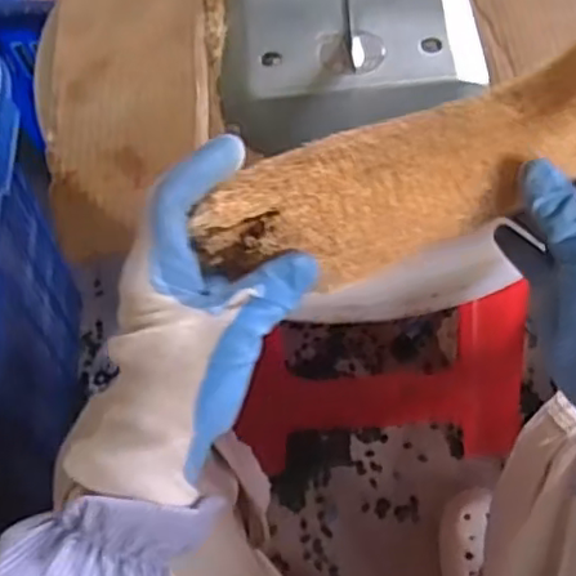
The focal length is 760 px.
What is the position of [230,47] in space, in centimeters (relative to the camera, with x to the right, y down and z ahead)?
(-4.0, -17.9, 59.1)

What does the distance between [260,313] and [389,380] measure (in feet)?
1.567

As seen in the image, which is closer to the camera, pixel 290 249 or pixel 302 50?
pixel 290 249

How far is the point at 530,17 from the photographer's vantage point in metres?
0.575

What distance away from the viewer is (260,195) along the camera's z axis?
0.385 metres

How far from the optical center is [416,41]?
56.7 centimetres

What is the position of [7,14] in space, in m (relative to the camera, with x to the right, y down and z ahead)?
(-0.272, -0.269, 0.825)

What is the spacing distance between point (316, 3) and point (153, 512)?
41.2 centimetres

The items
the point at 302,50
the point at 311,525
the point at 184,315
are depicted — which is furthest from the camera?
the point at 311,525

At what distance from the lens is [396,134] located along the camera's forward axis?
15.54 inches

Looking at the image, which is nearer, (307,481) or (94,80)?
(94,80)

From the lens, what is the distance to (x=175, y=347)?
357mm

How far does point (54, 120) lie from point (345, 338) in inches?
21.64

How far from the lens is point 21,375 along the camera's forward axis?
2.637ft

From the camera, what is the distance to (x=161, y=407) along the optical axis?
0.356 meters

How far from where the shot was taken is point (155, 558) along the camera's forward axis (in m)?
0.360

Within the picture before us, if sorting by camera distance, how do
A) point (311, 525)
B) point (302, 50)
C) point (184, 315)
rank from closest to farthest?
point (184, 315) → point (302, 50) → point (311, 525)

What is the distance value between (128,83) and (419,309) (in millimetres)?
271

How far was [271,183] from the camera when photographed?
387mm

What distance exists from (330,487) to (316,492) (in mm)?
18

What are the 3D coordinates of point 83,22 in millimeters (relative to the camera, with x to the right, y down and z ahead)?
(-151, -200, 620)

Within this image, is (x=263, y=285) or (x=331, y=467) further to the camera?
(x=331, y=467)

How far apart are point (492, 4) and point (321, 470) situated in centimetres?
57.4
